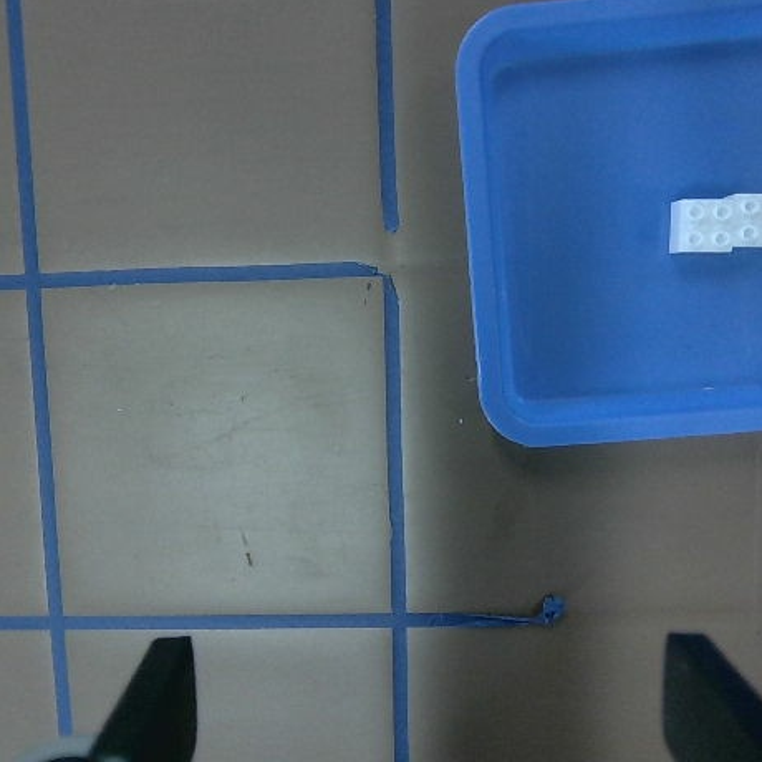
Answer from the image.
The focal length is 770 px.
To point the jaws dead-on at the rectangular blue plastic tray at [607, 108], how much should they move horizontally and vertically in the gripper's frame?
Right by 13.2 cm, up by 18.3 cm.
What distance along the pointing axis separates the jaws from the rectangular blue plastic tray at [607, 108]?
~34.7 cm.
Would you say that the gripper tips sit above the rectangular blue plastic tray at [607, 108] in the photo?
No.
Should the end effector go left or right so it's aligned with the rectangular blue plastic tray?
Right.
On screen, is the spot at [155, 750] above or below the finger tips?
Below.
